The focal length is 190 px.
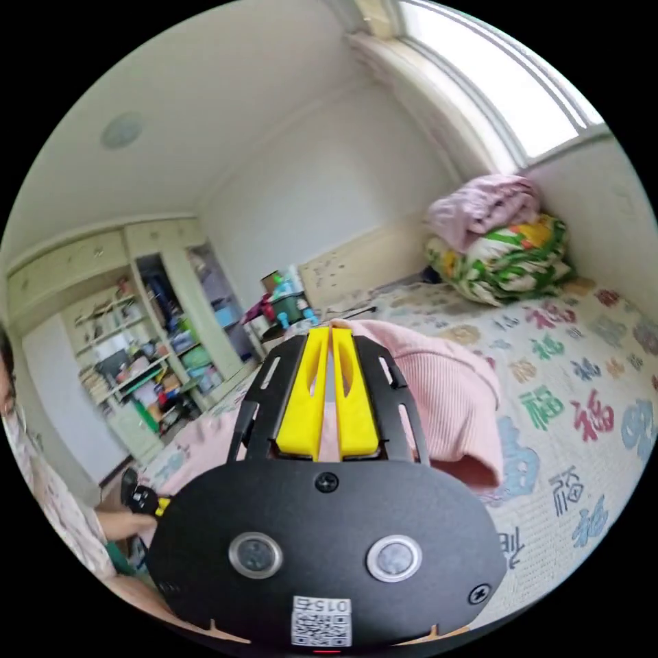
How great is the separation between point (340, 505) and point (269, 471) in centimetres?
2.2

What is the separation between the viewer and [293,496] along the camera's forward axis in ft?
0.13

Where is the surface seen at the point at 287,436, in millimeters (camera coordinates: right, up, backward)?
(-15, -36, -62)

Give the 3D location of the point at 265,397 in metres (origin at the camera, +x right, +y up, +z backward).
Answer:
(-0.026, -0.026, -0.075)

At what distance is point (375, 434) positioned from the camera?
0.203 feet

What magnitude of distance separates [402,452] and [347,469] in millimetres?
22

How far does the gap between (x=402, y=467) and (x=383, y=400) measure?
0.03 m

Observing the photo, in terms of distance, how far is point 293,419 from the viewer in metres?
0.07

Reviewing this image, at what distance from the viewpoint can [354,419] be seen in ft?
0.22

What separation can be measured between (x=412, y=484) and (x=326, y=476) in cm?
2.5

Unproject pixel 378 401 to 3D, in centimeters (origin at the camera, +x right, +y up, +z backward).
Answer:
(2.0, -2.7, -7.3)

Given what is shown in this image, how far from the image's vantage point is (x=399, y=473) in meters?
0.04

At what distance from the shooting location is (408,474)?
1.73 inches

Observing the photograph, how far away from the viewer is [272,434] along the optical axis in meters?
0.06

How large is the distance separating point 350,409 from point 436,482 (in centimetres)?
4.0

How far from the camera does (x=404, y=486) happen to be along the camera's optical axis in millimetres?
41

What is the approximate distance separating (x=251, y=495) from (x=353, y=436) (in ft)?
0.13

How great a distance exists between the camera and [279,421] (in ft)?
0.22
